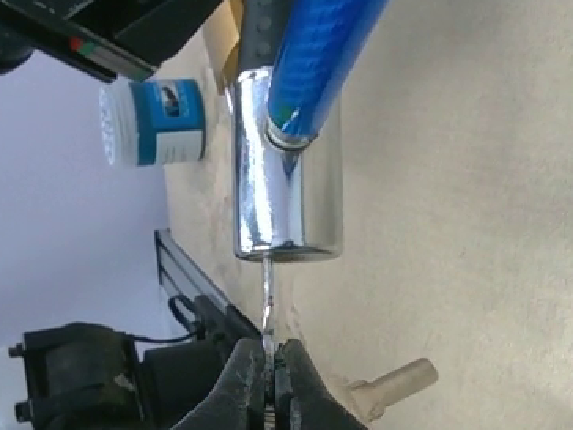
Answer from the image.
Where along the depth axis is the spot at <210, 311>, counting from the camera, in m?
0.542 m
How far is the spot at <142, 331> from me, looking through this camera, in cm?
78.0 cm
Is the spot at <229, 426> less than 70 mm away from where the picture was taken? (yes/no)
no
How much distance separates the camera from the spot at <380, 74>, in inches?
10.6 in
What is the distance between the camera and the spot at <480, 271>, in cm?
22.2 cm
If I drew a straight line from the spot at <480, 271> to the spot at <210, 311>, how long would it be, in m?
0.348 m
